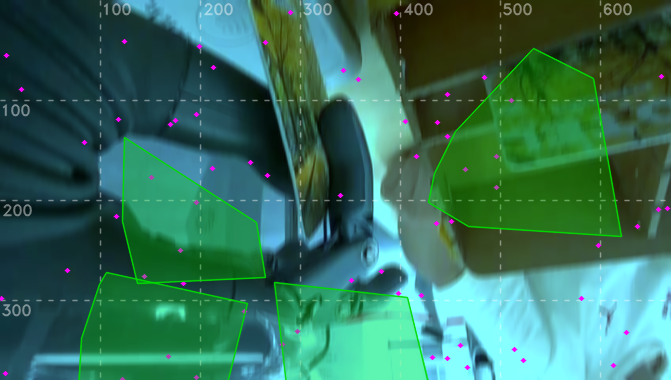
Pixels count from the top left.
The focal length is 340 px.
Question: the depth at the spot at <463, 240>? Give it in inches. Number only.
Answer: 9.2

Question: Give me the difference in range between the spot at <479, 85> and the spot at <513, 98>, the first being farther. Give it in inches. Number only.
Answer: 1.7

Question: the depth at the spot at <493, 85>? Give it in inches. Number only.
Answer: 4.9

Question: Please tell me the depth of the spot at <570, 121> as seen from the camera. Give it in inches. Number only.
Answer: 3.8

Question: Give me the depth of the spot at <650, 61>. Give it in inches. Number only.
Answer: 4.1

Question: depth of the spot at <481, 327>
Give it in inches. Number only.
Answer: 24.4

